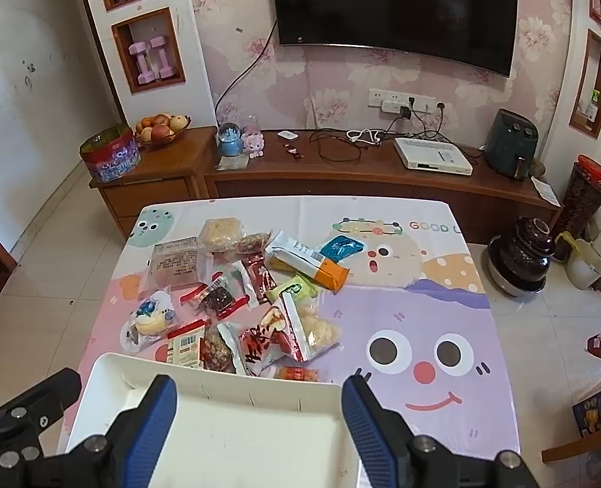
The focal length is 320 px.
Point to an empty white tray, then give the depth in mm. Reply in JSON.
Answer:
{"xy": [247, 485], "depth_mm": 274}

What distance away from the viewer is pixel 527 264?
44.18 inches

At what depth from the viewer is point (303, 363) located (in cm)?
38.8

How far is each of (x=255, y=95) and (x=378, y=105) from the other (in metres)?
0.577

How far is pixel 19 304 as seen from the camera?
1.234 metres

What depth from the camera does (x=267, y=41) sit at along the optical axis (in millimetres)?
1193

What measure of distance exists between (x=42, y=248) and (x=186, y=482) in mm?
2005

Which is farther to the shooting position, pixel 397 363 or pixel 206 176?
pixel 206 176

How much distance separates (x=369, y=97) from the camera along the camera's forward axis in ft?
4.507

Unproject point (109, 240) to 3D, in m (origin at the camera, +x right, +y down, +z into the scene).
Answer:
(-1.049, -0.052, 1.536)

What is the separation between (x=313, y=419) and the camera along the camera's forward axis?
13.08 inches

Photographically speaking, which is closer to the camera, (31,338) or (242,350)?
(242,350)

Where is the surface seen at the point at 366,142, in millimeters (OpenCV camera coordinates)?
(314, -480, 1416)

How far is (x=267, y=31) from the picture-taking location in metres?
1.159

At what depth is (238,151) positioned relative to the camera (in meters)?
1.341

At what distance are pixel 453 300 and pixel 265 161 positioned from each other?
103.0cm

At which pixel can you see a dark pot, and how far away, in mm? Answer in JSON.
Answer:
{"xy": [522, 256], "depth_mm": 1127}

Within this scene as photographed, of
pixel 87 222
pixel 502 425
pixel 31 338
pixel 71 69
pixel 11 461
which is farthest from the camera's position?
pixel 71 69

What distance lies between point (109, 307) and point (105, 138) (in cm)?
102.7
